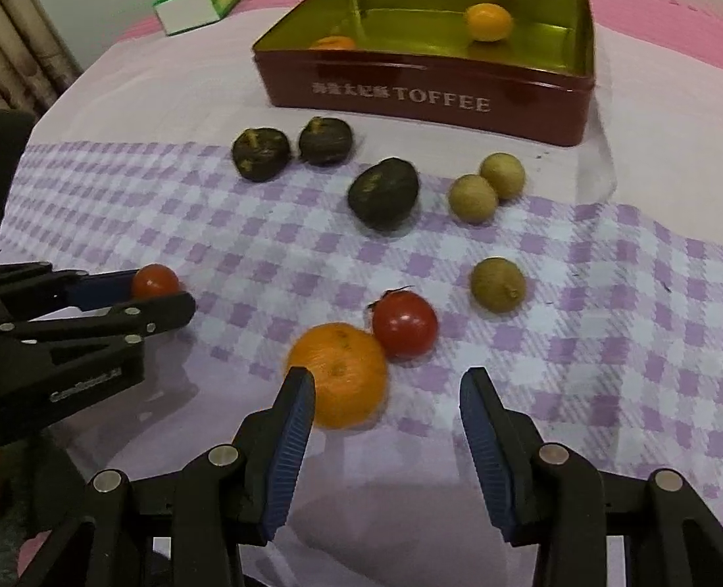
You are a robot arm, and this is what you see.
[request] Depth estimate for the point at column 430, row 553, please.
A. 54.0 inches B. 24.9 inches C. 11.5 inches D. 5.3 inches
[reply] D
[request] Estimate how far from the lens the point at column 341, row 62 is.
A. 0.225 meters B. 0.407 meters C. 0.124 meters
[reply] A
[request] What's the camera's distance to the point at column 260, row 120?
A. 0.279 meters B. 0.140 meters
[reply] A
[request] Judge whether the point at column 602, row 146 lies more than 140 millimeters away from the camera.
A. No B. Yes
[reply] B
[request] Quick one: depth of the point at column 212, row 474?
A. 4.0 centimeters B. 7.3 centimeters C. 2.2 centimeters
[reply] B
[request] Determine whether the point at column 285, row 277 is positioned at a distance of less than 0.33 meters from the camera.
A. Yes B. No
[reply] A
